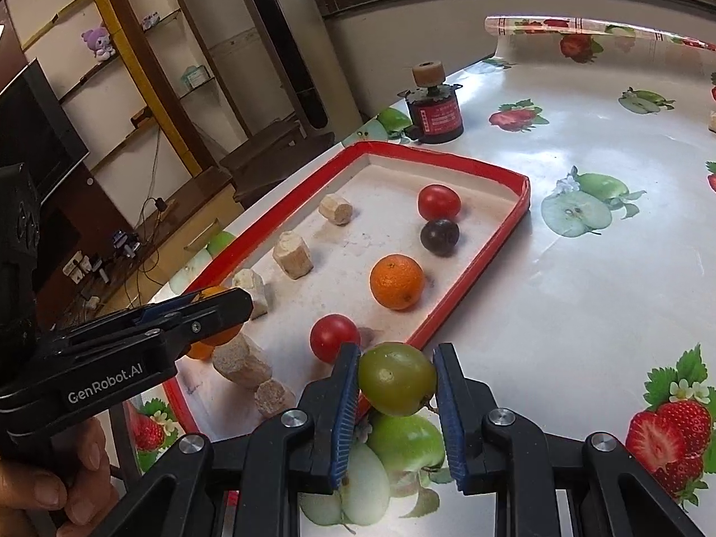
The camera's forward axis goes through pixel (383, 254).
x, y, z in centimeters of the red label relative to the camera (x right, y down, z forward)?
(5.3, -16.2, 35.4)

